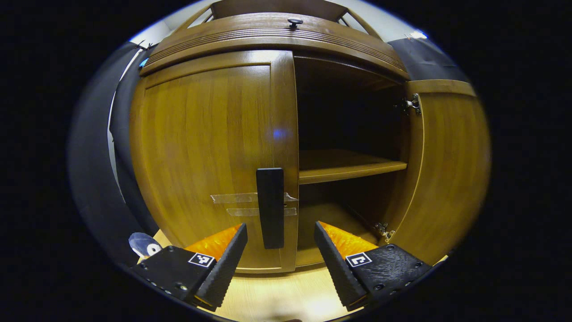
Q: What is the distance between the spot at pixel (304, 270) and the spot at pixel (212, 165), measured point to point in millimeters? No need to be exact. Number only.
A: 375
Q: Is the camera more than 500 mm away from the spot at pixel (304, 270)?
A: no
Q: Estimate the distance between the camera and the spot at pixel (228, 184). (in millimeters) No need to be exact. Number only.
A: 185
Q: I'd like the distance from the camera to the spot at pixel (393, 232). (in millimeters) No need to be exact. Number only.
A: 257
Q: Give me the depth of the spot at pixel (212, 165). (in millimeters) No need to be exact. Number only.
A: 173
Q: Judging by depth only, is the spot at pixel (342, 259) nearer to the viewer than the spot at pixel (262, 134)?
A: yes
